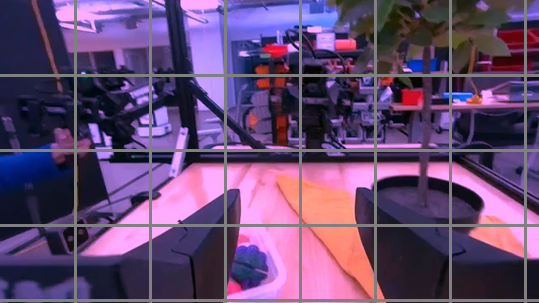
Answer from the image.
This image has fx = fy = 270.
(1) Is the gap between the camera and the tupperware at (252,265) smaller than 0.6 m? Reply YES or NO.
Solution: YES
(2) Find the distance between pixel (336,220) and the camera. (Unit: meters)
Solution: about 0.46 m
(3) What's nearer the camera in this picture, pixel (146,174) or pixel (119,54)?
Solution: pixel (146,174)
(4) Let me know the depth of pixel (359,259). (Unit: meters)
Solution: about 0.36 m
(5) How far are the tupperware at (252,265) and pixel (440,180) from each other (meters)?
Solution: about 0.27 m
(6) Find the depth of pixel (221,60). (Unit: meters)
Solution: about 5.29 m
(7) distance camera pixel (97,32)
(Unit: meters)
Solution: about 4.75 m
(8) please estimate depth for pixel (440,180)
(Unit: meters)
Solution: about 0.37 m
